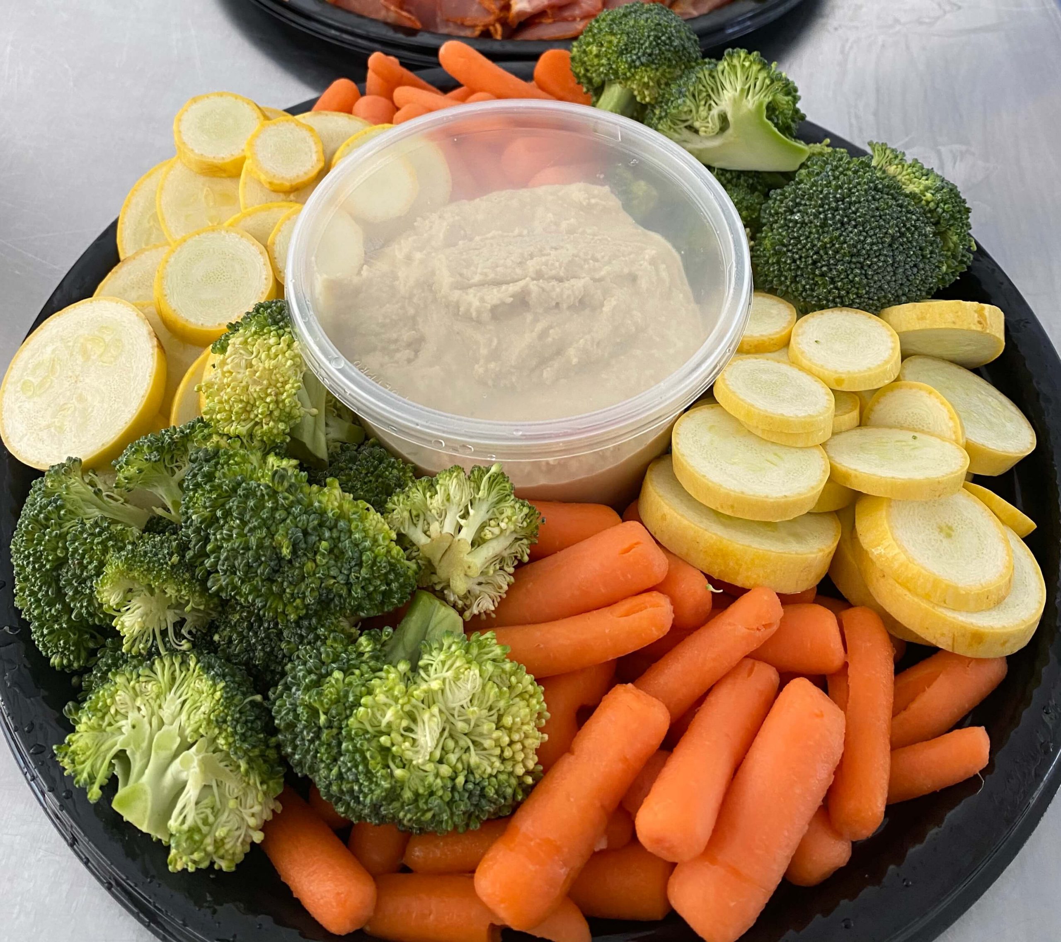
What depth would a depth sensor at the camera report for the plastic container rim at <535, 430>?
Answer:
31.2 centimetres
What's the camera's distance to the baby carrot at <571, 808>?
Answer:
28.3 centimetres
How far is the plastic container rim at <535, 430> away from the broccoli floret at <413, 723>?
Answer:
7.7 centimetres
